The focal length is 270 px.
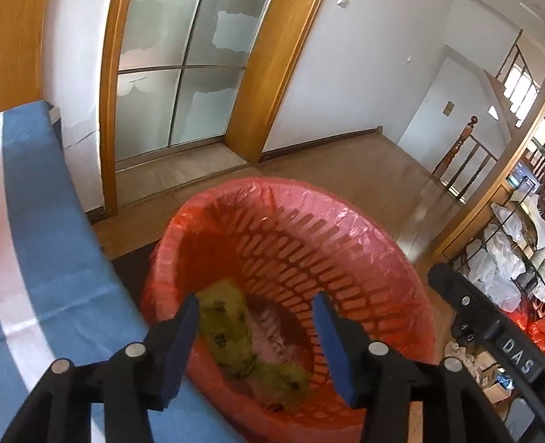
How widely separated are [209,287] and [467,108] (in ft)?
18.214

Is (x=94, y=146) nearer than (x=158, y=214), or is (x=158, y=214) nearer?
(x=94, y=146)

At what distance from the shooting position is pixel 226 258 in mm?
319

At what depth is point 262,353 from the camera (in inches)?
12.43

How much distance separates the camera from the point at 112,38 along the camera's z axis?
540 millimetres

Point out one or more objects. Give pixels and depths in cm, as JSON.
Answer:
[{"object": "blue-clothed table", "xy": [55, 280], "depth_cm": 12.9}, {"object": "red slotted waste basket", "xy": [372, 254], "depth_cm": 31.8}]

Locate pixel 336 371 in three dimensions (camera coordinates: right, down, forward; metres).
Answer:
(0.023, 0.050, 0.079)

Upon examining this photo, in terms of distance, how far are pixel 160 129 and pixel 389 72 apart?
2.388m

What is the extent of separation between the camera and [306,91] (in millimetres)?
1583

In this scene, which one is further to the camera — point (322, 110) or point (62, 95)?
point (322, 110)

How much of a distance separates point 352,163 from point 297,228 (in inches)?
86.77

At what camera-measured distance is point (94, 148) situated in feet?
2.538

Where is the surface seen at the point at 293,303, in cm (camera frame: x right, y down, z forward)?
(3.5, 13.5, 42.7)

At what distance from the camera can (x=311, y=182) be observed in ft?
6.003

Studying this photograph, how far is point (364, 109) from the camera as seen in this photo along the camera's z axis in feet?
8.311

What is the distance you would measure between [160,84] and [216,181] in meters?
0.630

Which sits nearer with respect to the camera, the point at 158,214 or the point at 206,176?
the point at 158,214

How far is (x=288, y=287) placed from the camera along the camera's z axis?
415 mm
